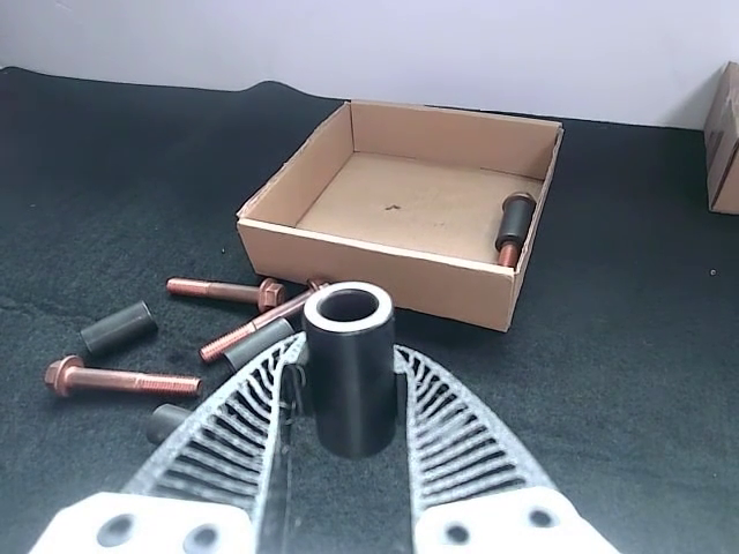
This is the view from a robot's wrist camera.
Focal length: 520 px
Tell me the width of the black sleeve in the real world. Give it in mm. Best guess: 20 millimeters.
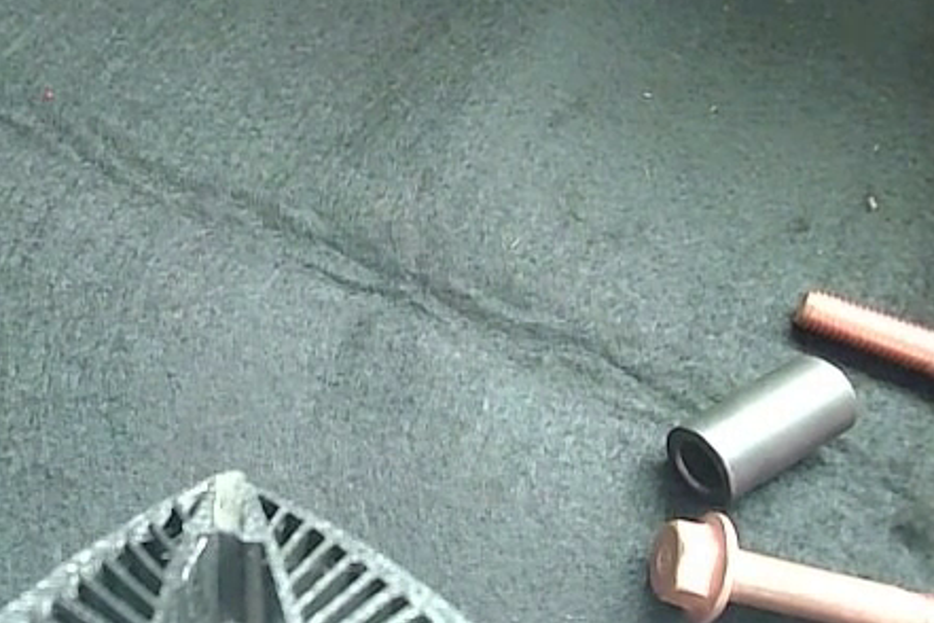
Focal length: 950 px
Tell me the width of the sleeve in the real world. Give it in mm. Best guess: 16 millimeters.
